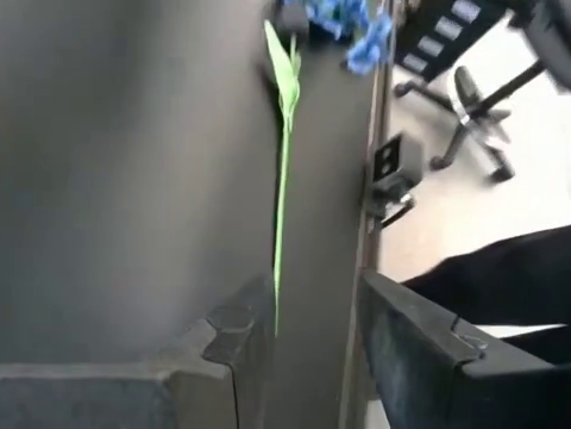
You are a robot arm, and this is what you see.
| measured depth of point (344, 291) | 332 mm. |
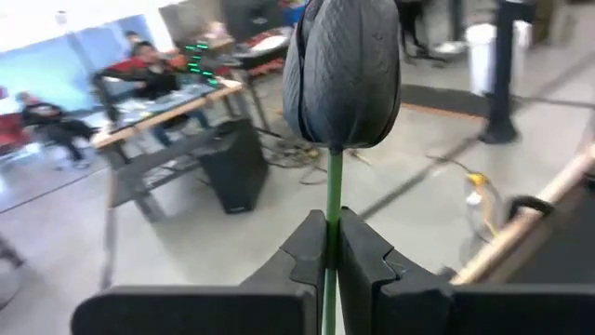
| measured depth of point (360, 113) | 87 mm. |
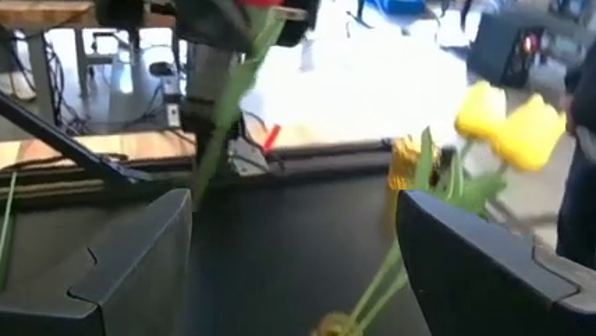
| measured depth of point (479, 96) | 350 mm. |
